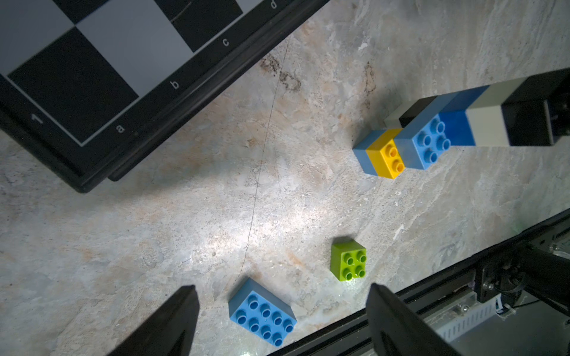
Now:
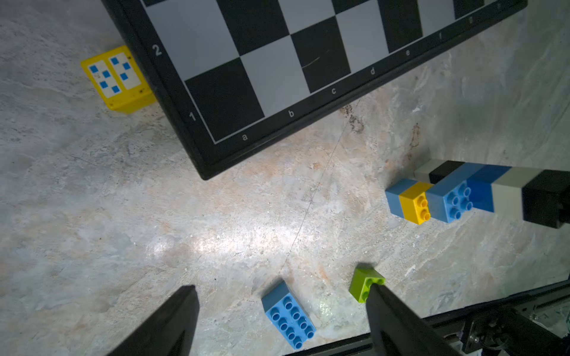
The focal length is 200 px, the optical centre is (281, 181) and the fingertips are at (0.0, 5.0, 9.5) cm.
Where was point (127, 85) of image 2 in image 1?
out of view
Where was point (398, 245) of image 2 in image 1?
[378, 208]
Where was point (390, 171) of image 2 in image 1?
[347, 127]
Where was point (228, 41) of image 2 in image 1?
[50, 8]
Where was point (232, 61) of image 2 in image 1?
[67, 34]
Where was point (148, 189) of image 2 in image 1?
[49, 217]
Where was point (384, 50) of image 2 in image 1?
out of view
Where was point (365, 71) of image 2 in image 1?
[262, 6]
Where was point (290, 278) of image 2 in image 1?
[256, 273]
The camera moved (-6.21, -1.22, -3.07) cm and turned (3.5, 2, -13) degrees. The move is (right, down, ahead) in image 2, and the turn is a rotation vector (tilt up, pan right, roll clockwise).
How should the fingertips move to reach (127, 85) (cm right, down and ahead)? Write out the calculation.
Same point in image 1: out of view, so can't triangulate
Depth by eye ≈ 12.8 cm
Right of the camera ≈ -9.9 cm
Down from the camera ≈ -5.8 cm
Offset = (right, down, depth) − fingertips = (-9.9, -5.8, 12.8) − (0.0, 5.0, 9.5) = (-9.9, -10.8, 3.3) cm
Would closing now pinch that exact spot? no
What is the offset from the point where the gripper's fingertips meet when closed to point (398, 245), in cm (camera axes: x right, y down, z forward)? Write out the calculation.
Same point in image 1: (378, 208)
Lens distortion: small
With the camera's turn undone = (378, 208) rotated by (-3.5, -2, 13) degrees = (361, 240)
Parallax in x = 361 − 398 = -37 px
Pixels from centre = 361 − 281 = 80 px
Depth = (focal length × move right − pixels from centre × move ahead) / parallax = (200 × (-6.21) − 80 × (-3.07)) / (-37) = (-1242 − (-245.6)) / (-37) = -996.4 / (-37) = 26.9 cm
Right of the camera ≈ 15.9 cm
Down from the camera ≈ 8.1 cm
Offset = (right, down, depth) − fingertips = (15.9, 8.1, 26.9) − (0.0, 5.0, 9.5) = (15.9, 3.1, 17.4) cm
Would closing now pinch that exact spot? no
